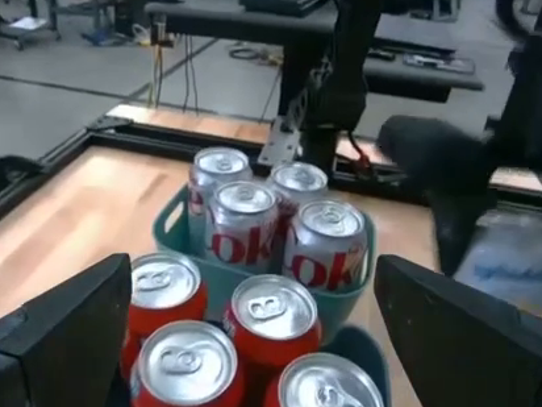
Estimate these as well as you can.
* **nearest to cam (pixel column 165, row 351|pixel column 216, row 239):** pixel column 165, row 351
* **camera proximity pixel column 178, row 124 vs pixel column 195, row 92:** pixel column 178, row 124
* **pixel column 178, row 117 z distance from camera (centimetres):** 78.3
